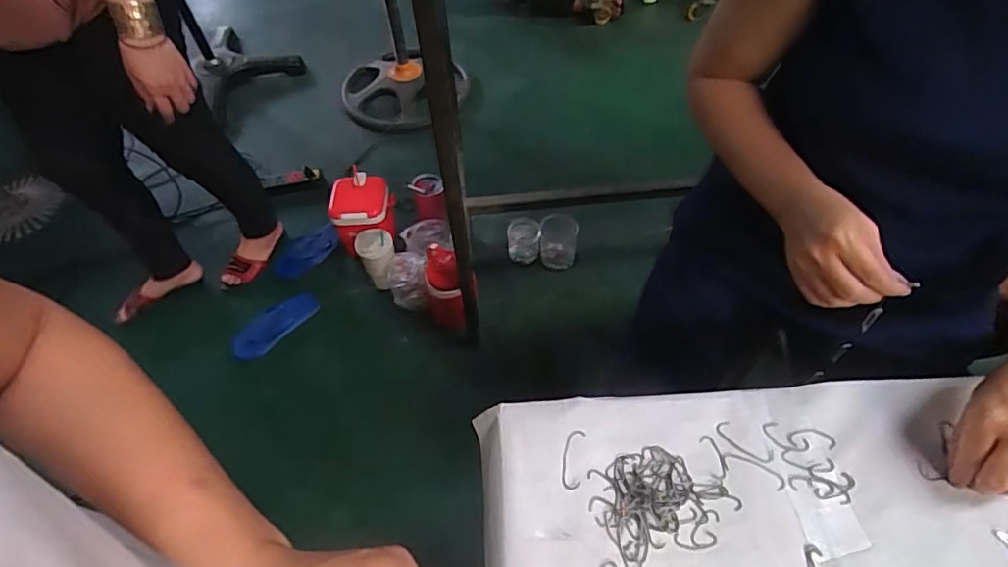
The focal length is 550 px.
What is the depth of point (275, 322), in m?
1.391
